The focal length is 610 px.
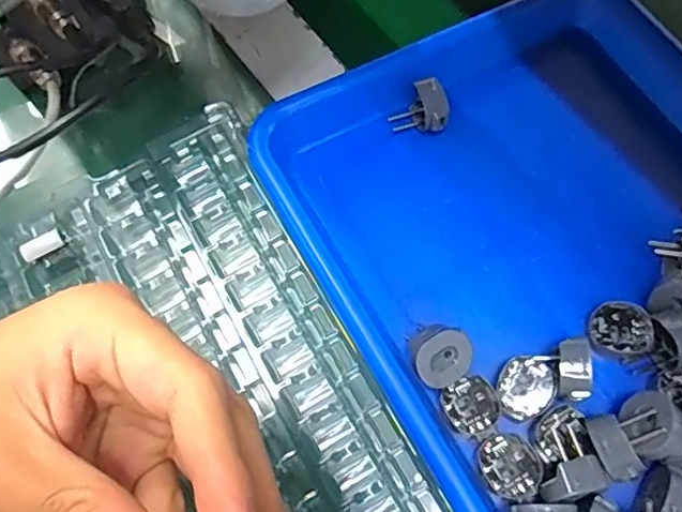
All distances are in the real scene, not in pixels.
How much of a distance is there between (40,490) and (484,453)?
0.183 m

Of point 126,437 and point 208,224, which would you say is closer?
point 126,437

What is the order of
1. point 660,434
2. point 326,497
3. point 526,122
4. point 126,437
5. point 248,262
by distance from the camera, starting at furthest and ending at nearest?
point 526,122 > point 248,262 > point 326,497 > point 660,434 > point 126,437

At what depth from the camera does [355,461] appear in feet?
0.905

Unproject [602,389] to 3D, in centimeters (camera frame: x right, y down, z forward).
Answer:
(12.3, 6.3, 28.6)

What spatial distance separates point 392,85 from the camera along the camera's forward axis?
0.342 metres

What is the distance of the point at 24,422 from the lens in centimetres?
15.6

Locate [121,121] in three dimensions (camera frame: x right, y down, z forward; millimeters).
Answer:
(-132, -81, 372)

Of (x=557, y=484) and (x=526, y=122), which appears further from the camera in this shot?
(x=526, y=122)

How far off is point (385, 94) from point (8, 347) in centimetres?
23.9

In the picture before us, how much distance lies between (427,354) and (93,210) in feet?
0.622

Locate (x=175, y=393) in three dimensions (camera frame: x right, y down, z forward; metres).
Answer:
(-0.041, 0.034, 0.151)

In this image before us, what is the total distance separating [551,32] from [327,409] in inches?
10.36

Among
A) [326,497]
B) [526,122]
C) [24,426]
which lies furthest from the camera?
[526,122]

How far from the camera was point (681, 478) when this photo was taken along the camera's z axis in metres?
0.252

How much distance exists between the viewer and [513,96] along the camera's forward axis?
1.170 ft

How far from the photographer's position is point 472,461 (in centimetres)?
26.9

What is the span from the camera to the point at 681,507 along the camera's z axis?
24.0cm

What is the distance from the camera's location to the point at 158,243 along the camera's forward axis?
1.052 ft

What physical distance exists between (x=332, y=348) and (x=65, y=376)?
0.150m

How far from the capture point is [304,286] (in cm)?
30.9

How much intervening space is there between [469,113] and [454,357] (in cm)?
14.9
